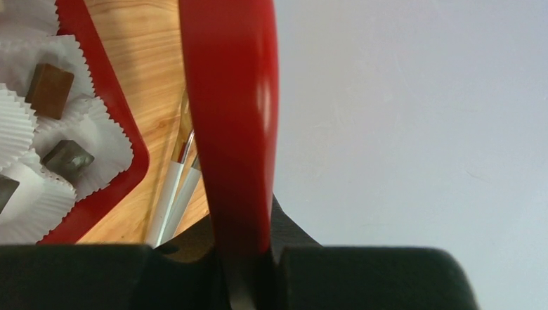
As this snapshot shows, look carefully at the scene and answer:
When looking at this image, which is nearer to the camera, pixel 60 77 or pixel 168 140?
pixel 60 77

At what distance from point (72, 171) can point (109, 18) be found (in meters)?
0.134

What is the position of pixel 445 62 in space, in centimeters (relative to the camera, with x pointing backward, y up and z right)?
(-39.6, 11.9, 22.2)

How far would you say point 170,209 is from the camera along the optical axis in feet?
1.165

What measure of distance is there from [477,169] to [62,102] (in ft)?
1.640

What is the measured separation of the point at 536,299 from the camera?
478mm

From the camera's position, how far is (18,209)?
8.14 inches

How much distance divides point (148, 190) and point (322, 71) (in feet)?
1.000

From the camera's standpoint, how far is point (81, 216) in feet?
0.755

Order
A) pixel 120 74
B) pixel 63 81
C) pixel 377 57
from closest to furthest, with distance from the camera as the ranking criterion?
1. pixel 63 81
2. pixel 120 74
3. pixel 377 57

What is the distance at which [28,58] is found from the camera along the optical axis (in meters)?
0.202

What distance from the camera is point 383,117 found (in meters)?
0.461

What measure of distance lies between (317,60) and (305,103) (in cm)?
7.3

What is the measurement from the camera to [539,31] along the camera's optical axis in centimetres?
34.5

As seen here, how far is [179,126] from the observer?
36.8 centimetres

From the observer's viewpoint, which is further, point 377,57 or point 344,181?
point 344,181

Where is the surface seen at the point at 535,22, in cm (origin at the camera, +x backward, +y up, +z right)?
(-34.4, 14.8, 29.0)

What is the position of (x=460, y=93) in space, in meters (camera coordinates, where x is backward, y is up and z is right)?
(-0.403, 0.081, 0.246)

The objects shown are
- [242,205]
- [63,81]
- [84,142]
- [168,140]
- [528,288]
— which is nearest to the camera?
[242,205]

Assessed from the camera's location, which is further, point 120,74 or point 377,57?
point 377,57

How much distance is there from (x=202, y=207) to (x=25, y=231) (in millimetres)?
262

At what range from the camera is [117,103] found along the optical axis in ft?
0.760

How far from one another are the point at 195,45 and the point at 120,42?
0.269 meters
